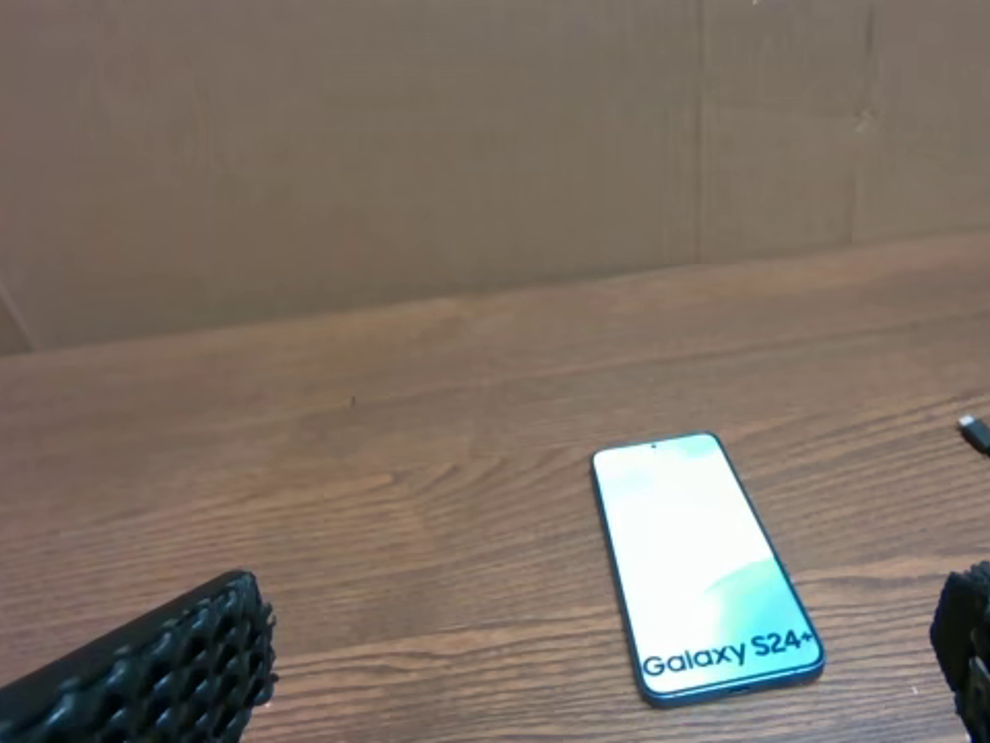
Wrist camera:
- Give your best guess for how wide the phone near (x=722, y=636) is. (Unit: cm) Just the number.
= 7.3
